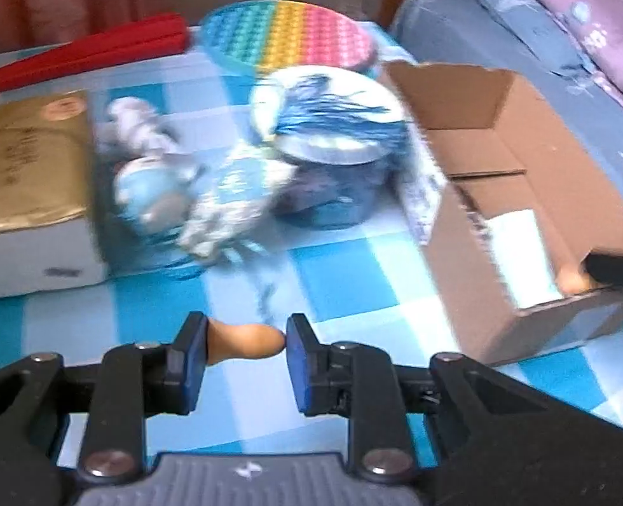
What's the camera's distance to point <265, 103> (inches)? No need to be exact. Close to 11 inches.
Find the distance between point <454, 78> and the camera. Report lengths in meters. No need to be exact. Estimated at 0.37 meters.
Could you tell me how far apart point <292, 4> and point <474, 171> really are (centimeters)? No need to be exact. Around 35 centimeters, point to point.
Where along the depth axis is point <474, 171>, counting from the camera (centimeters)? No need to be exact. I'd estimate 38 centimeters.
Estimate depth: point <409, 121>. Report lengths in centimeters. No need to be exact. Approximately 31 centimeters.
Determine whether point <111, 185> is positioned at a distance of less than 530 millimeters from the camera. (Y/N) Y
